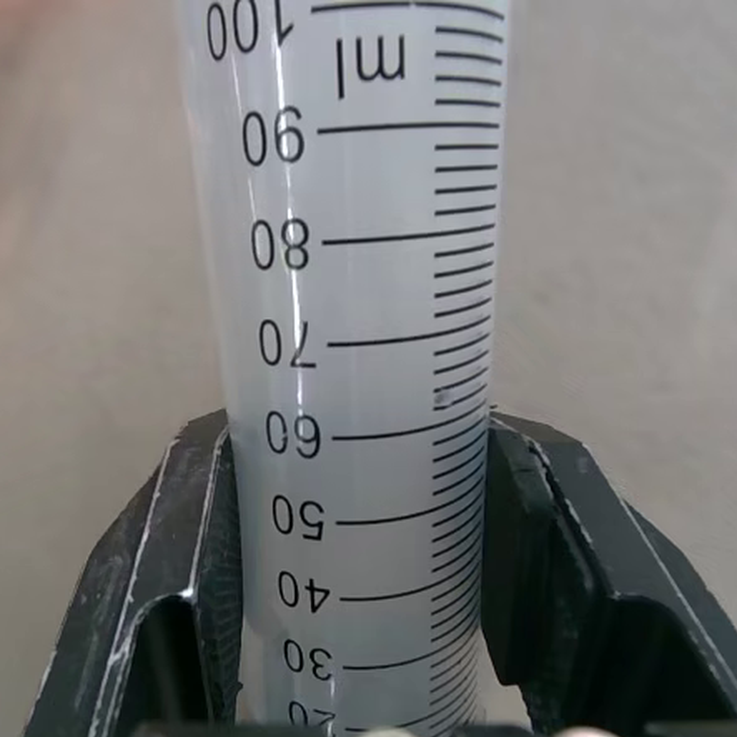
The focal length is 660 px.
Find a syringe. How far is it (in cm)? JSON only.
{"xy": [348, 117], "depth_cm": 6.2}
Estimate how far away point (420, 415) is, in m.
0.07
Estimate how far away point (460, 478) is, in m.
0.07
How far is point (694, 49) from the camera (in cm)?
10.5
